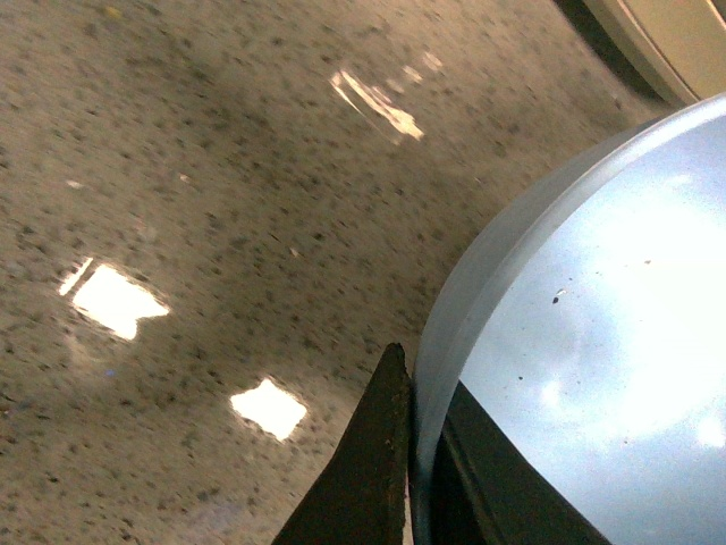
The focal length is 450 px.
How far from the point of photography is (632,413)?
13.4 cm

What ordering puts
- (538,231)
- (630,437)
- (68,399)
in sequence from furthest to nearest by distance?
(630,437), (68,399), (538,231)

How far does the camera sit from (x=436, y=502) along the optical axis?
7.5 centimetres

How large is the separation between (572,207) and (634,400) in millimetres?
96

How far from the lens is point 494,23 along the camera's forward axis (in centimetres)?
14.4

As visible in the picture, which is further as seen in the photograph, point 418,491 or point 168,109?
point 168,109

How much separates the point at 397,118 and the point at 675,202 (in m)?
0.08

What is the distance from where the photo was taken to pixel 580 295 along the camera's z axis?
12.6cm

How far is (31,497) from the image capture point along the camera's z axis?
11.2cm

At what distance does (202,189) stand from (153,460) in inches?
2.92

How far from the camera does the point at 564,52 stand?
0.15m

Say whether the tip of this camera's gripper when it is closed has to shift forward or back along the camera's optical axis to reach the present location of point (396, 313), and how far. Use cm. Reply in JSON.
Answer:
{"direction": "forward", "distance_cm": 4.1}

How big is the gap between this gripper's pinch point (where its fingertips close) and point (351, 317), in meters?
0.04

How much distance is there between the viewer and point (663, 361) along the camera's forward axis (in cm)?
13.4

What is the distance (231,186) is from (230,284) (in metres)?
0.03

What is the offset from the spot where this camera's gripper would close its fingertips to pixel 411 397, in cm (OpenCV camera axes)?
(-0.2, 0.3, -2.1)

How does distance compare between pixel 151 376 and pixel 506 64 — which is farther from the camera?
pixel 506 64

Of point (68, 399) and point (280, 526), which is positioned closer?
point (68, 399)

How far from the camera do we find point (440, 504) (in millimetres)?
72

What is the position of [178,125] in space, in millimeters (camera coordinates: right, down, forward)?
(-47, -40, 116)

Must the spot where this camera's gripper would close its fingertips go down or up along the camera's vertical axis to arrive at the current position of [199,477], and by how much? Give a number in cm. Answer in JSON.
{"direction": "down", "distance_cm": 3.7}

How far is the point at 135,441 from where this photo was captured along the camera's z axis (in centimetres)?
12.0

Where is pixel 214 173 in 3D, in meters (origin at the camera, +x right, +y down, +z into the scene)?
(-0.039, -0.028, 0.120)

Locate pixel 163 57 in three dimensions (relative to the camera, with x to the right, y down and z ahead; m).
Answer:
(-0.050, -0.056, 0.113)

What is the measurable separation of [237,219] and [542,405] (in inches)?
3.95

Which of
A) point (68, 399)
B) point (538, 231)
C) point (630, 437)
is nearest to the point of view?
point (538, 231)

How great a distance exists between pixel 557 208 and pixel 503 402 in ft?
0.24
